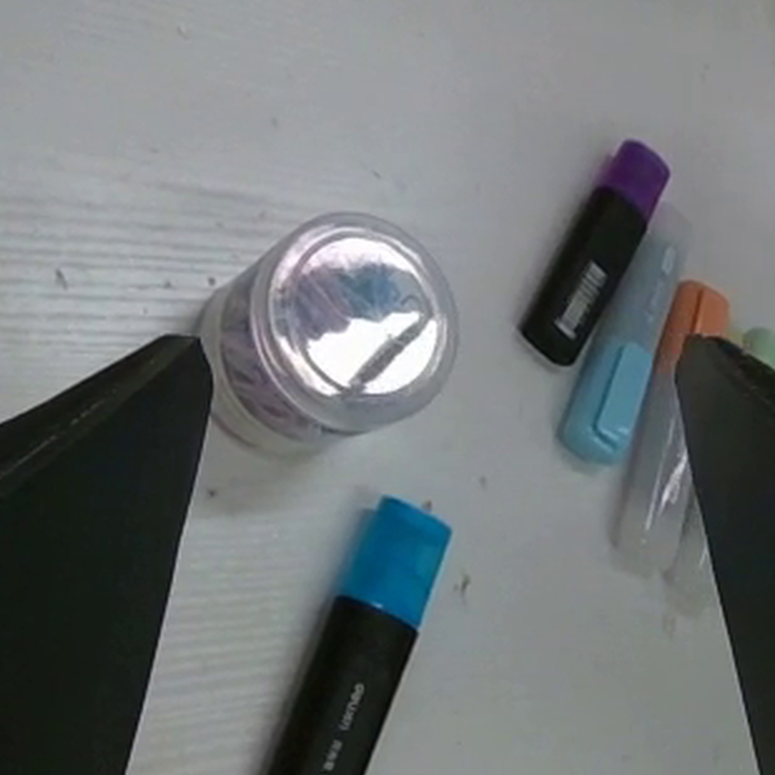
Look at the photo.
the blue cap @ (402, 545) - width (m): 0.025
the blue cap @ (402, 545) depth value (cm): 28.7
